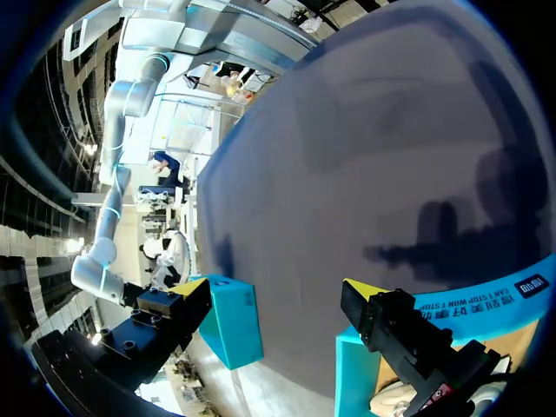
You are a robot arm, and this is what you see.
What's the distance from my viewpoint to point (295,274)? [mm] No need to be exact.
418
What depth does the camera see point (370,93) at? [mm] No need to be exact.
269
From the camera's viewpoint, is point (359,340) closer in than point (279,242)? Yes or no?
yes
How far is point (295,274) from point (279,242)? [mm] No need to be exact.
94
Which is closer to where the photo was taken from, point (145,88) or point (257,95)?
point (145,88)
